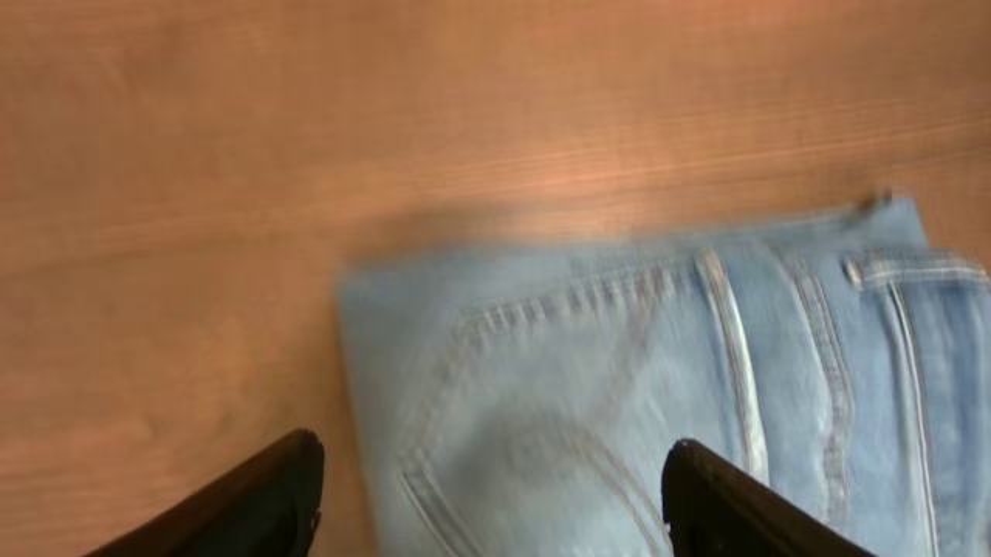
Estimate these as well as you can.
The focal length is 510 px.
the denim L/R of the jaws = right
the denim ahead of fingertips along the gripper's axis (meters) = 0.15
